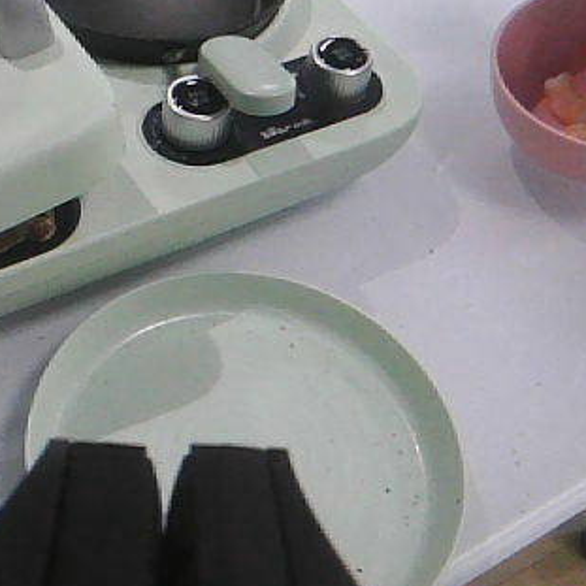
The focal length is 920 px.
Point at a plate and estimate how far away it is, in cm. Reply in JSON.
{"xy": [245, 360], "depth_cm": 43.7}
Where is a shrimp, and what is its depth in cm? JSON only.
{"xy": [571, 106], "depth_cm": 54.9}
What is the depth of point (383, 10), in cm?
63.1
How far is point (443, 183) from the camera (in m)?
0.53
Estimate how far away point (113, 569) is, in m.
0.09
